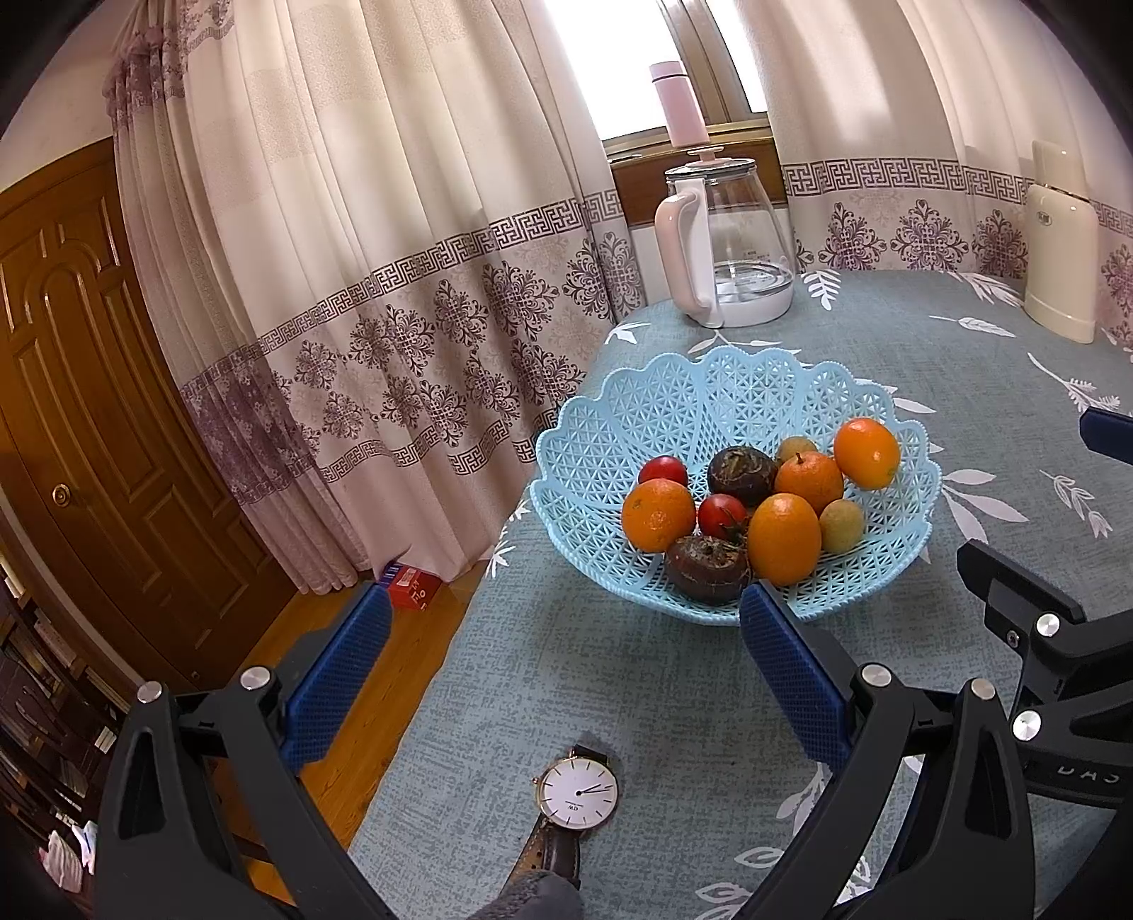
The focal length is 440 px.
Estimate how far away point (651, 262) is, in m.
0.67
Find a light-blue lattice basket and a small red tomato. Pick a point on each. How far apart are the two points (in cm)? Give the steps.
Light-blue lattice basket: at (678, 407), depth: about 29.2 cm
Small red tomato: at (663, 468), depth: about 24.7 cm
Gap across the image: about 4.7 cm
Depth gap = 29.2 - 24.7 = 4.5 cm
Total distance = sqrt(gap across the image^2 + depth gap^2) = sqrt(4.7^2 + 4.5^2) = 6.5 cm
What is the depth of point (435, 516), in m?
1.11
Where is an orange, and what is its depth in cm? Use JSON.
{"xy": [784, 535], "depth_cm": 17.6}
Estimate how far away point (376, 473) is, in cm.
113.9
